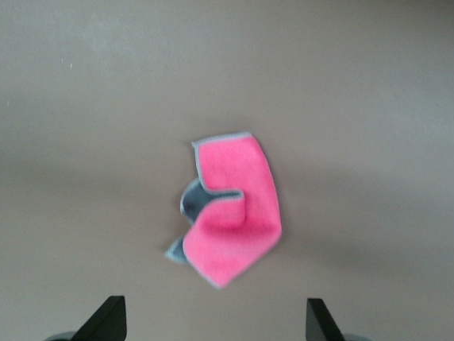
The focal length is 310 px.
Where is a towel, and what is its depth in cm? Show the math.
Pixel: (229, 204)
Opposite edges: (213, 285), (250, 134)
Apparent span = √((250 - 213)² + (285 - 134)²) = 155 px
Physical span ≈ 21.8 cm
Distance = focal length × physical span / apparent span = 310 × 21.8 / 155 = 43.6 cm
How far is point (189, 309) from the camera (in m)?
0.474
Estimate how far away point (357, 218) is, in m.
0.430
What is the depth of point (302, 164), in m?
0.411
